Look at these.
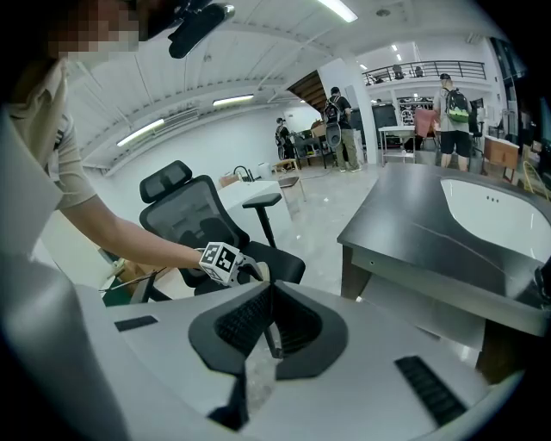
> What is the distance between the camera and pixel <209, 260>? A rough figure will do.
1 foot
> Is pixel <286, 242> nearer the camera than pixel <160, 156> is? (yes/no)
yes
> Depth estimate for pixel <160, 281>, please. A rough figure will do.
5 feet
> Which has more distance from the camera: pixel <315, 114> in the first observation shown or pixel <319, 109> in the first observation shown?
pixel <315, 114> in the first observation shown
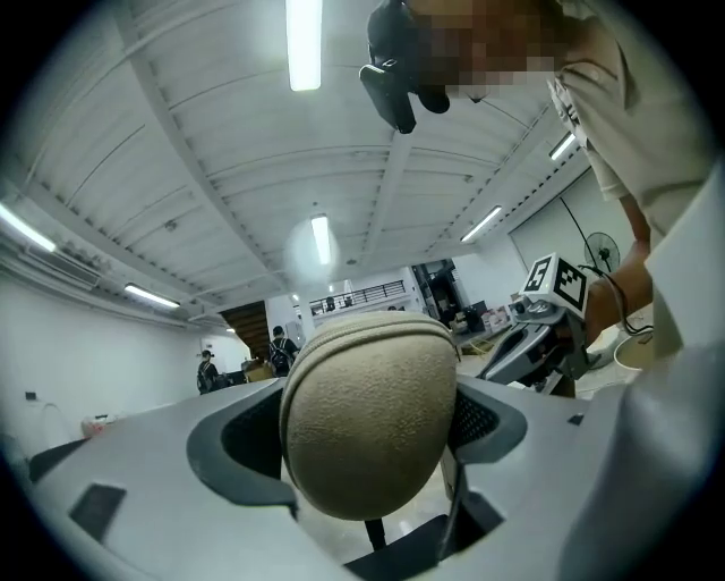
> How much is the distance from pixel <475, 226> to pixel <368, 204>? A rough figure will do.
8 feet
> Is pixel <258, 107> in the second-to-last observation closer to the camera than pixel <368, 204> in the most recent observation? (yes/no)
no
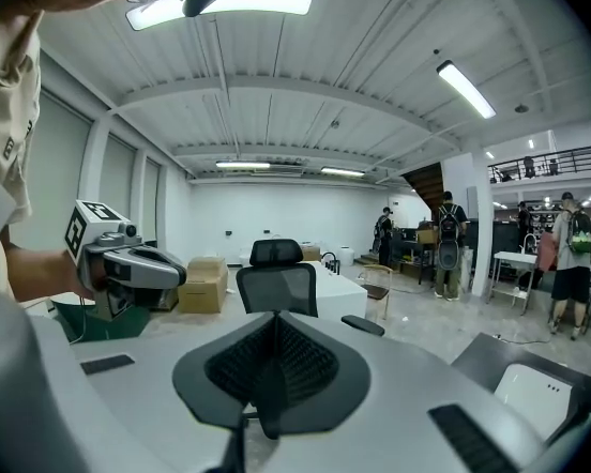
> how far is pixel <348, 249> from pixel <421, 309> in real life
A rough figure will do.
10 feet
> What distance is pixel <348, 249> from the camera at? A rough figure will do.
16 feet
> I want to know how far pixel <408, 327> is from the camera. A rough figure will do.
5 feet
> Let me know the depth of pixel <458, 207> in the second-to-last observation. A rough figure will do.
9 feet
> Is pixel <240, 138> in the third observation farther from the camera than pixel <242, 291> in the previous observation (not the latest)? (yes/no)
no
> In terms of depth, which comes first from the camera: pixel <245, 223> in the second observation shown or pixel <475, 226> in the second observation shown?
pixel <245, 223> in the second observation shown
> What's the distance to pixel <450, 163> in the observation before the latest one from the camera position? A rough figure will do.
6 feet
